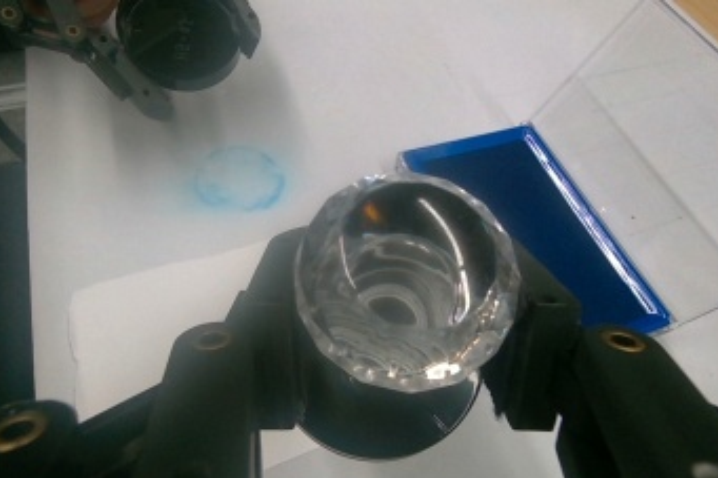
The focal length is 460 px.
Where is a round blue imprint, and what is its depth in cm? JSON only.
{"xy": [241, 180], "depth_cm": 25.0}
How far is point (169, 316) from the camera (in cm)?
20.8
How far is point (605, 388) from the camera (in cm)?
6.3
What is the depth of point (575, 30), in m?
0.351
